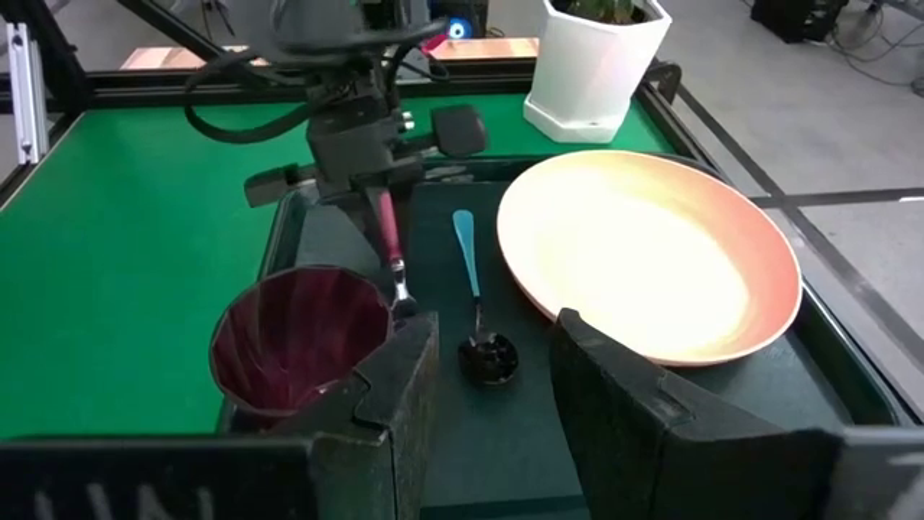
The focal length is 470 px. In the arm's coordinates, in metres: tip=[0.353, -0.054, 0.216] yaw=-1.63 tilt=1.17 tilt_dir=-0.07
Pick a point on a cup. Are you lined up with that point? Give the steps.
Cup: at (295, 345)
Where the gripper would land, going straight down: below the image
Error right in the image: about -0.107 m
Error up in the image: about 0.101 m
Image right, in the arm's axes = (cos(yaw), sin(yaw)) = (cos(-1.63), sin(-1.63)) = (-0.059, -0.998)
Image up, in the arm's axes = (-sin(yaw), cos(yaw)) = (0.998, -0.059)
Move = error right * image right + error up * image up = -0.107 * (-0.059, -0.998) + 0.101 * (0.998, -0.059) = (0.107, 0.101) m
Target = tip + move = (0.353, -0.054) + (0.107, 0.101) = (0.460, 0.047) m
Length of the move = sqrt(0.107^2 + 0.101^2) = 0.147 m
Lined up (within 0.02 m)? 0.147 >= 0.02, so no
